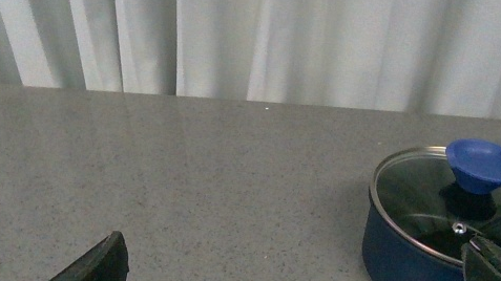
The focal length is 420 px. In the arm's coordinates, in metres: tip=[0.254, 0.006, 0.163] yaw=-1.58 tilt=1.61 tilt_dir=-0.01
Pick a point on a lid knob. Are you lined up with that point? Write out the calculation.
Lid knob: at (480, 163)
Where the gripper would land if it went straight down: below the picture
Offset right in the picture: about 0.189 m
Offset up in the picture: about 0.233 m
Picture right, in the arm's axes = (cos(yaw), sin(yaw)) = (cos(-1.58), sin(-1.58)) = (-0.009, -1.000)
Picture up, in the arm's axes = (-sin(yaw), cos(yaw)) = (1.000, -0.009)
Move = offset right * picture right + offset up * picture up = 0.189 * (-0.009, -1.000) + 0.233 * (1.000, -0.009) = (0.231, -0.191) m
Target = tip + move = (0.254, 0.006) + (0.231, -0.191) = (0.485, -0.185) m
Length of the move = sqrt(0.231^2 + (-0.191)^2) = 0.300 m
Lined up (within 0.02 m)? 0.300 >= 0.02, so no
